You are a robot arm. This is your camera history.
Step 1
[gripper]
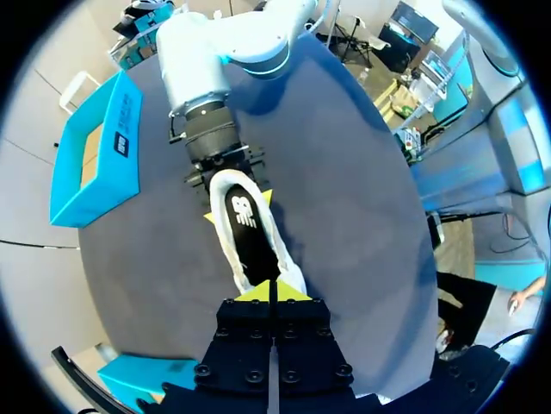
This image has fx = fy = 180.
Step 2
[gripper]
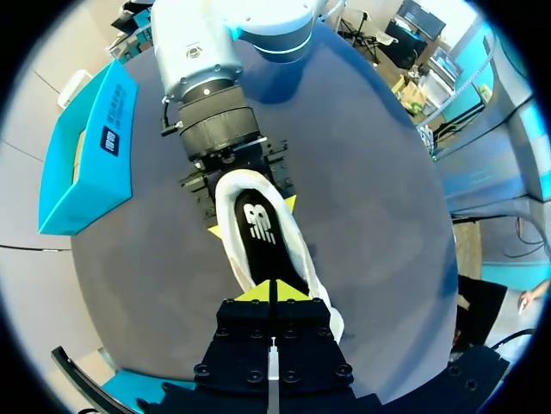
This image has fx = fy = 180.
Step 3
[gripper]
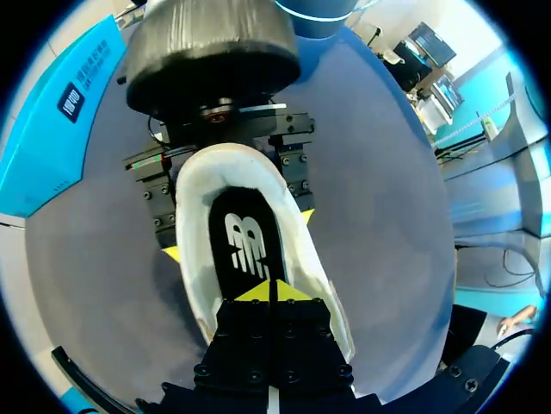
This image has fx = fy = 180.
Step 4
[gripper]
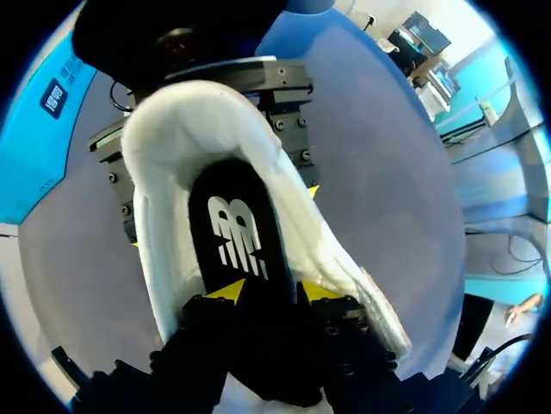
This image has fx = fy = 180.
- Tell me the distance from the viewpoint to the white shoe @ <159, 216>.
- 6.6 cm
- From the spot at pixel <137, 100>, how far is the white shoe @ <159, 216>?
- 6.7 cm
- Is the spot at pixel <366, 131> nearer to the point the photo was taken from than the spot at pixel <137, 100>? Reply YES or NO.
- NO
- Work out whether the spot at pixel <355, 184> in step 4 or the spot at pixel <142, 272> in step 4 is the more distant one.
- The spot at pixel <355, 184> in step 4
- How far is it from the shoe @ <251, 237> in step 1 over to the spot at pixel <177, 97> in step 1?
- 24.6 cm
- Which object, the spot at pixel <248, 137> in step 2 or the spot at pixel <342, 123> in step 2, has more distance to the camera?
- The spot at pixel <342, 123> in step 2
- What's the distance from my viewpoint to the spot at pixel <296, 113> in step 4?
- 9.3 cm
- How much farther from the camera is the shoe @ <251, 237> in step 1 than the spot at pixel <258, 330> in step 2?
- 23.2 cm
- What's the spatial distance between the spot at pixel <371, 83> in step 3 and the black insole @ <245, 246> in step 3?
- 37.8 cm
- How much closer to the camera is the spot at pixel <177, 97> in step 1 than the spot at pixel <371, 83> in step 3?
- 7.3 cm
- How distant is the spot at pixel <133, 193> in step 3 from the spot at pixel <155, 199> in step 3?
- 10.2 cm
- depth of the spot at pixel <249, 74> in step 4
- 6.9 cm
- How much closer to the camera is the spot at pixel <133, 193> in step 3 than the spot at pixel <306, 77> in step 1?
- 23.2 cm
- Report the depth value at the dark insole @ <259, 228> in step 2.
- 24.0 cm
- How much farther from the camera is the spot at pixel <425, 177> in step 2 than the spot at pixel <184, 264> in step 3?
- 19.8 cm
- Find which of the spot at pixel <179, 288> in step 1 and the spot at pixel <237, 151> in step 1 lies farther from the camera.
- The spot at pixel <179, 288> in step 1
